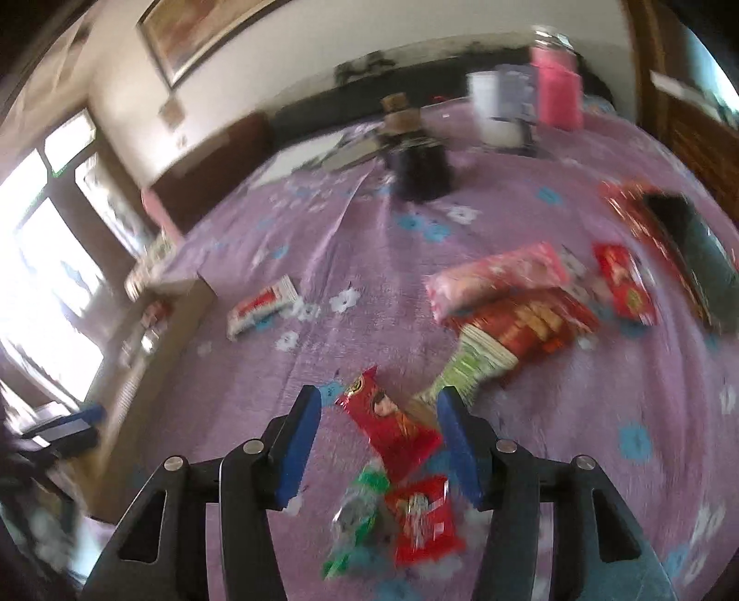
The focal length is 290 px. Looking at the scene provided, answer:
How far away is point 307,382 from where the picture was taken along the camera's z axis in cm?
18.2

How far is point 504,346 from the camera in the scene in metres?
0.133

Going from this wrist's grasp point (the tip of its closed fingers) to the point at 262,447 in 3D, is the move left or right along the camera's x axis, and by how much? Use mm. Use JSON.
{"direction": "left", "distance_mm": 36}

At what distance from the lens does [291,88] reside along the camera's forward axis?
1.301 metres

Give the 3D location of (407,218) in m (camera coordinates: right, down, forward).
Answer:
(0.028, -0.092, 0.253)

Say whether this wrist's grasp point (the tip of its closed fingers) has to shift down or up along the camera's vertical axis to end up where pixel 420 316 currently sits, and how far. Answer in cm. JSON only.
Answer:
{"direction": "up", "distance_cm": 3.8}

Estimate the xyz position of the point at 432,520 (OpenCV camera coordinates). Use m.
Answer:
(0.024, 0.089, 0.100)

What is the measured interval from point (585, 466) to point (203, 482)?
4.42 inches

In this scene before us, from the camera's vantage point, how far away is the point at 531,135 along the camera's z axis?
26.4cm

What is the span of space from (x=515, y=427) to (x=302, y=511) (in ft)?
0.402

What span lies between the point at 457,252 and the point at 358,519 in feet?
0.624

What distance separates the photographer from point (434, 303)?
0.186 metres

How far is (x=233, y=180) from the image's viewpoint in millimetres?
1338

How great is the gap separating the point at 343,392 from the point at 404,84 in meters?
1.474

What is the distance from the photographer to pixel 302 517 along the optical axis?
0.125 metres

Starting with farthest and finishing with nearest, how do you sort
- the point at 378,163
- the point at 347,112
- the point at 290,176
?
the point at 347,112 > the point at 290,176 > the point at 378,163

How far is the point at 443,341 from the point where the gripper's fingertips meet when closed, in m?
0.060

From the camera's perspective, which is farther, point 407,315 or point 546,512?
point 407,315

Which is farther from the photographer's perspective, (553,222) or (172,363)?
(172,363)

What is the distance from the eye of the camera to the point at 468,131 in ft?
1.098

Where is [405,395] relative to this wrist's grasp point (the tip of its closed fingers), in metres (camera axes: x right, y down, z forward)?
(0.015, 0.007, 0.026)

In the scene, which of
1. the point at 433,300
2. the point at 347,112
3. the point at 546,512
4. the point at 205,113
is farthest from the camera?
the point at 205,113

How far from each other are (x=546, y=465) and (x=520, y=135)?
36.3cm

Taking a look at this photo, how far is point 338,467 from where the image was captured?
0.459ft

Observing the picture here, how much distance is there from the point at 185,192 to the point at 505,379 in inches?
61.25

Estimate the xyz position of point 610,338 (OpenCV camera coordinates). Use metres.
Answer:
(0.140, 0.012, 0.128)

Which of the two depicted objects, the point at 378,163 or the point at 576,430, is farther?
the point at 378,163
